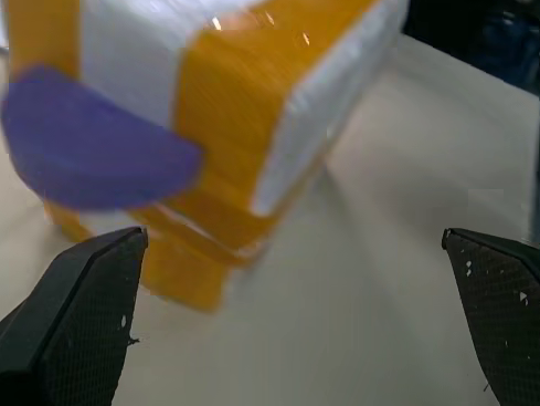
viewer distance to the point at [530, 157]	58 cm
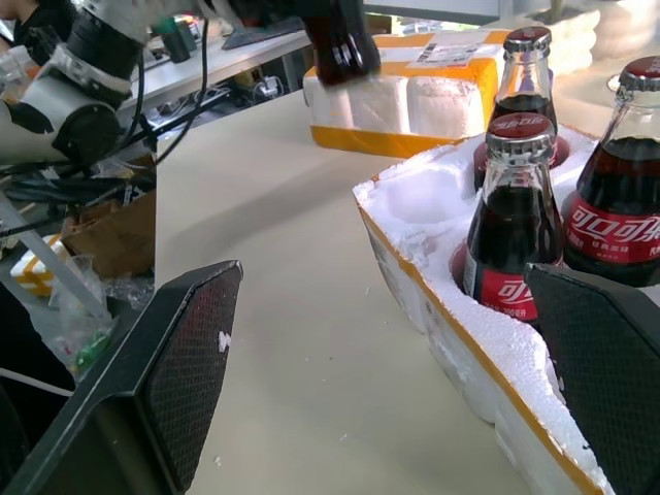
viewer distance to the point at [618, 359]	7 cm
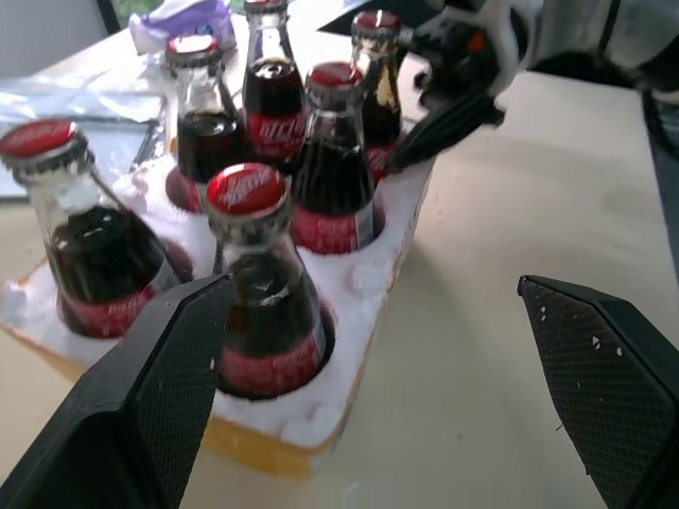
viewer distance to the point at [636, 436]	6 cm
